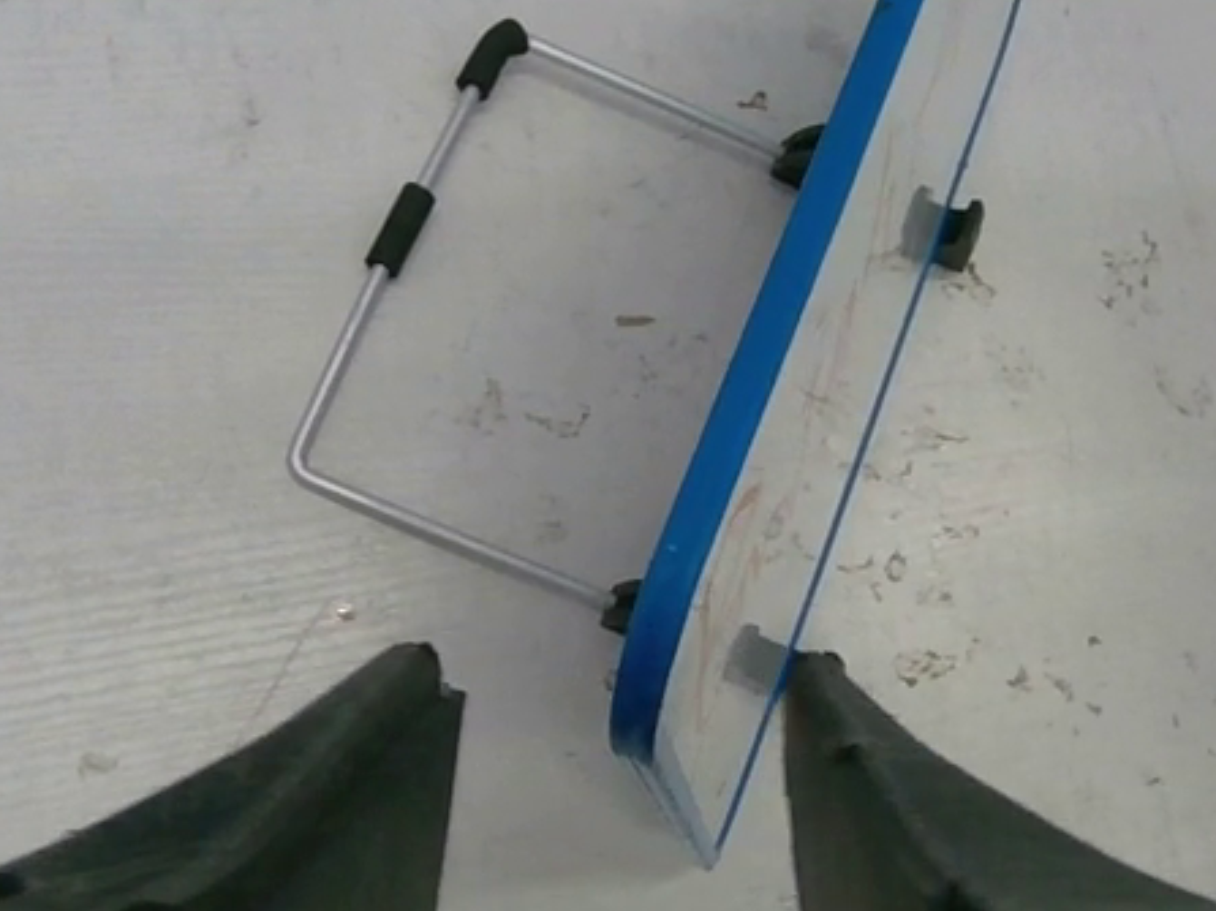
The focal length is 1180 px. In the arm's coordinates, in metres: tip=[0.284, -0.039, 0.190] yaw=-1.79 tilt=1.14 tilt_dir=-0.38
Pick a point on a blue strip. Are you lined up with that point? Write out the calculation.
Blue strip: pixel (716, 469)
Going straight down, the gripper lands at: (608, 673)
Error right in the picture ~ 0.004 m
Error up in the picture ~ 0.020 m
Picture right, in the arm's axes = (cos(yaw), sin(yaw)) = (cos(-1.79), sin(-1.79)) = (-0.217, -0.976)
Picture up, in the arm's axes = (-sin(yaw), cos(yaw)) = (0.976, -0.217)
Move = error right * picture right + error up * picture up = 0.004 * (-0.217, -0.976) + 0.020 * (0.976, -0.217) = (0.019, -0.008) m
Goal = tip + move = (0.284, -0.039) + (0.019, -0.008) = (0.303, -0.047) m
Length of the move = sqrt(0.019**2 + (-0.008)**2) = 0.021 m
Lined up (within 0.02 m)? 0.021 >= 0.02, so no
